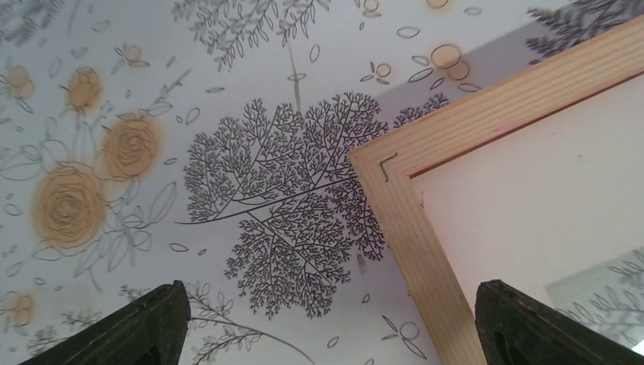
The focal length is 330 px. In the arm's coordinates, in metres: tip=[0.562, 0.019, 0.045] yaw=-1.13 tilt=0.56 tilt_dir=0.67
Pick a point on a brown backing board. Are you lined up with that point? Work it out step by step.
Brown backing board: at (602, 62)
Spot straight below the gripper: (342, 279)
Error right in the picture: about 0.085 m
Error up in the picture: about 0.069 m
Picture right, in the arm's axes = (cos(yaw), sin(yaw)) = (cos(-1.13), sin(-1.13)) = (0.427, -0.904)
Picture up, in the arm's axes = (-sin(yaw), cos(yaw)) = (0.904, 0.427)
Move = error right * picture right + error up * picture up = 0.085 * (0.427, -0.904) + 0.069 * (0.904, 0.427) = (0.099, -0.047) m
Goal = tip + move = (0.562, 0.019) + (0.099, -0.047) = (0.661, -0.028) m
Distance to move = sqrt(0.099^2 + (-0.047)^2) = 0.110 m
Lined up (within 0.02 m)? 0.110 >= 0.02, so no
